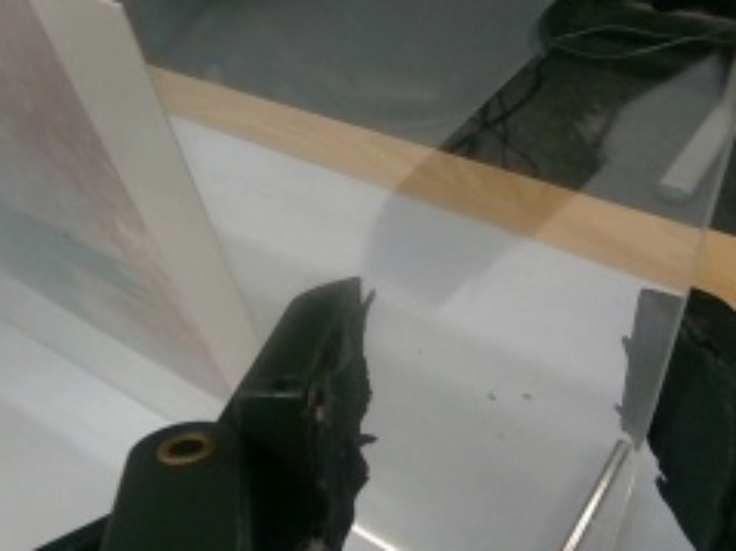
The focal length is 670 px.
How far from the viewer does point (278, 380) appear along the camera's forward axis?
77 millimetres

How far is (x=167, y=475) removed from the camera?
6.6cm

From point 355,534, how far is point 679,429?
164 mm

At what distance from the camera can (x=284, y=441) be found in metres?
0.075

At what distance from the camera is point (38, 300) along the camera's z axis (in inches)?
12.90

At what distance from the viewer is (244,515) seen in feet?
0.202

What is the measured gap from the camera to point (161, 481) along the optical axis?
66 mm

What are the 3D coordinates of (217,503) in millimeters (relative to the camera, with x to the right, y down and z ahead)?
(-14, 21, 62)

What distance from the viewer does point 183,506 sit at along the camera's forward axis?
2.45 inches

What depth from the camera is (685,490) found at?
0.080m

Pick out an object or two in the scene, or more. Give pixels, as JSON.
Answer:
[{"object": "thin metal rod", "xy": [574, 543]}, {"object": "picture card", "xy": [56, 198]}]

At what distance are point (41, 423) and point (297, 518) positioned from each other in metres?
0.235

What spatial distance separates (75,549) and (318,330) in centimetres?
3.7

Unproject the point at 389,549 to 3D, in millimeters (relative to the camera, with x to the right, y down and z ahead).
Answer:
(7, 91, 219)
